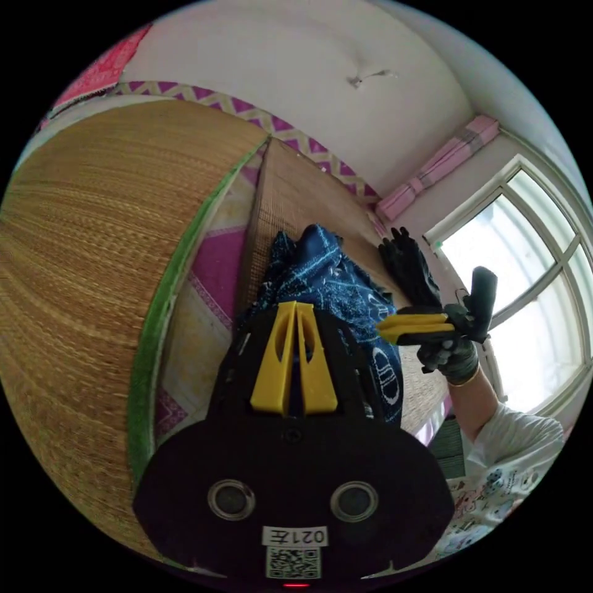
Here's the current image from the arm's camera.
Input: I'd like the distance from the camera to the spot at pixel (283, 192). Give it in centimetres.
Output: 44.9 centimetres
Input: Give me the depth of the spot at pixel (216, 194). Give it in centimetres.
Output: 24.6 centimetres
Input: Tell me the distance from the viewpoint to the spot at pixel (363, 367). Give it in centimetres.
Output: 7.5 centimetres
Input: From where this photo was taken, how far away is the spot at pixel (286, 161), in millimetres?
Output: 734 millimetres
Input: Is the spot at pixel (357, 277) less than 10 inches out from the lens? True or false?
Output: false
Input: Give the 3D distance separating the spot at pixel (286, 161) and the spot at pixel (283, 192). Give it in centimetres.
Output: 50.1 centimetres
